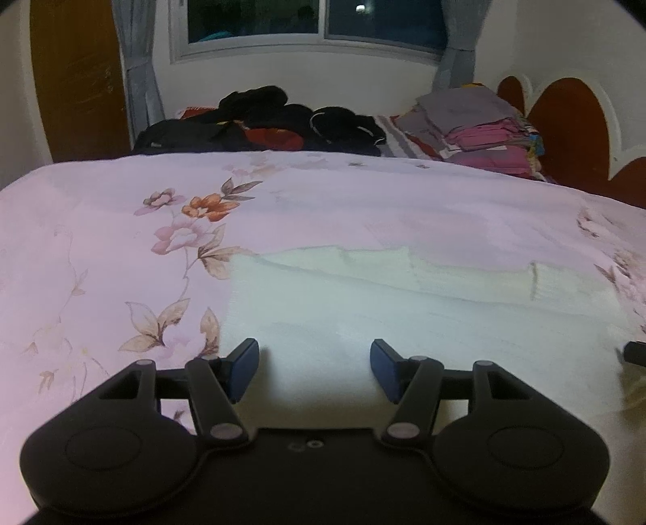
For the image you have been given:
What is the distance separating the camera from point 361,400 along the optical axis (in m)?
0.159

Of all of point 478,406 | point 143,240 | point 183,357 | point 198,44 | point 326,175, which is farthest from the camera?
point 198,44

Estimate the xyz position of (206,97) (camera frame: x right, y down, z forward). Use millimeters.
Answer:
(-652, -1043, 1469)

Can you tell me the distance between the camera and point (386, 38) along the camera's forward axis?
133.5cm

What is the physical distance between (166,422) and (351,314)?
157 mm

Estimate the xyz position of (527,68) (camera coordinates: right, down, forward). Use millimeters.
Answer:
(1224, -1193, 1103)

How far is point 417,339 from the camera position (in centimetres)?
19.1

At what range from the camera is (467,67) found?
132.7 cm

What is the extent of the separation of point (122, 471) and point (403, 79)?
1.951 metres

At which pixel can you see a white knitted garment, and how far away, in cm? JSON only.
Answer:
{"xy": [403, 307], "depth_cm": 21.0}

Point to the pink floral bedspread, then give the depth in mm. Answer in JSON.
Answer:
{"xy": [101, 242], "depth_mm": 243}

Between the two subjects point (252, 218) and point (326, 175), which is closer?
point (252, 218)

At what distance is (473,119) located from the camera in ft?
3.616

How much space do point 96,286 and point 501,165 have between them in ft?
4.466

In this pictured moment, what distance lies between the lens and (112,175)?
34.2 cm

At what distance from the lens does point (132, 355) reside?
6.74 inches

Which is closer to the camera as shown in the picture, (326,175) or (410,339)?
(410,339)

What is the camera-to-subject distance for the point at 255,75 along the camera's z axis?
1427 mm

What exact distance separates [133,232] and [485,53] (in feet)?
6.760
